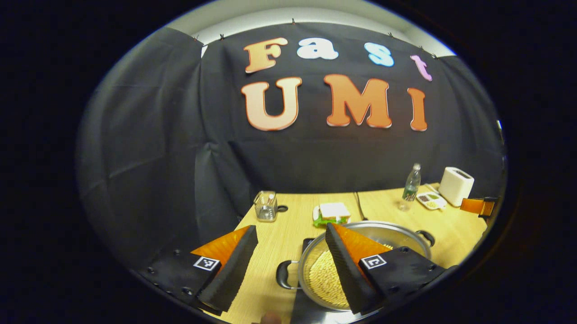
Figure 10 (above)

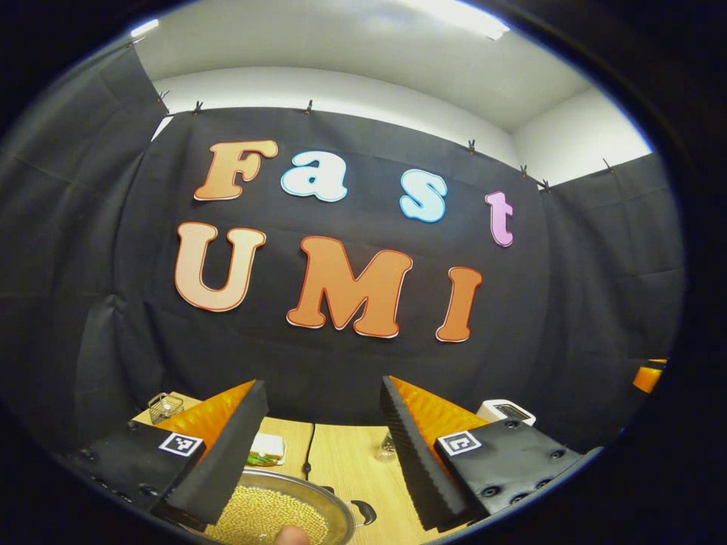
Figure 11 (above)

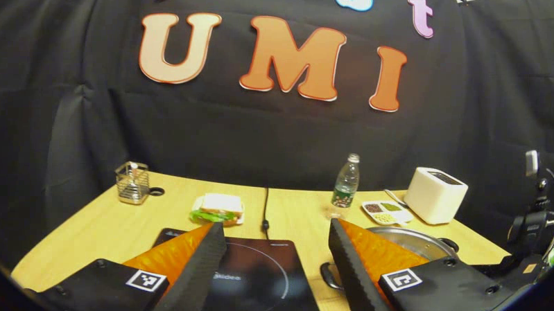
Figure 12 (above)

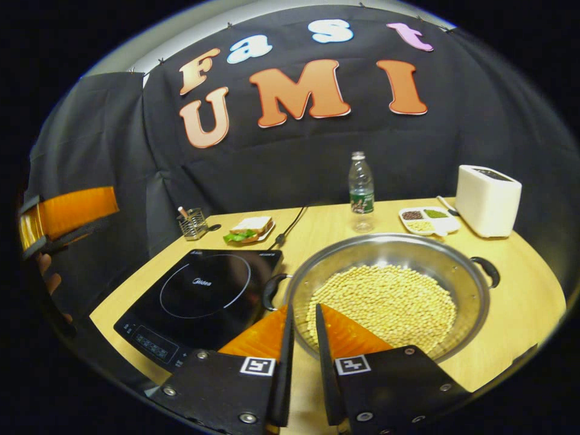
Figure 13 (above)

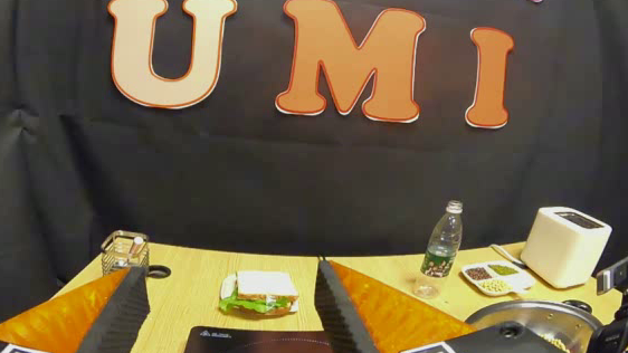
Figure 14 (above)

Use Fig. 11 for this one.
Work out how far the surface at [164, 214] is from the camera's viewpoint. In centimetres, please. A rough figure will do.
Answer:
64
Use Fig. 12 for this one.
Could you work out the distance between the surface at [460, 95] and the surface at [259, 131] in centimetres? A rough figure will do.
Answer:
108
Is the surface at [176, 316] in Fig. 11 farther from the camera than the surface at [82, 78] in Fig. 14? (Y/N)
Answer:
N
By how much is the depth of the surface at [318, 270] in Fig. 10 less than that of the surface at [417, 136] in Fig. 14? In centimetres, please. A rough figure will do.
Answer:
66
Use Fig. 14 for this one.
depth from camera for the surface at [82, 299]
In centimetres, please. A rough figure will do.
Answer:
10
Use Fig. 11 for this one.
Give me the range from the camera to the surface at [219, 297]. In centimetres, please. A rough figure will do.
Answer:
64
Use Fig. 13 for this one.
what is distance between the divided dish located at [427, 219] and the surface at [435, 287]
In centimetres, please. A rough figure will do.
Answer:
28
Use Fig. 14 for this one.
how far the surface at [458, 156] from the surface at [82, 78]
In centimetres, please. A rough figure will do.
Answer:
99
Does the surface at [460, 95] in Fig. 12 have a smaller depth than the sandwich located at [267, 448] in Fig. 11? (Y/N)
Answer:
N
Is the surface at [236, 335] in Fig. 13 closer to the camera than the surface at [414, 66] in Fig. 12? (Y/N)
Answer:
Y
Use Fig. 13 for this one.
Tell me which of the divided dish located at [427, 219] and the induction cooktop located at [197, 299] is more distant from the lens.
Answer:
divided dish
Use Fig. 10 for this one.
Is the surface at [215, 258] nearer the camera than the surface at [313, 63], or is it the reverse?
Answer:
surface at [215, 258]
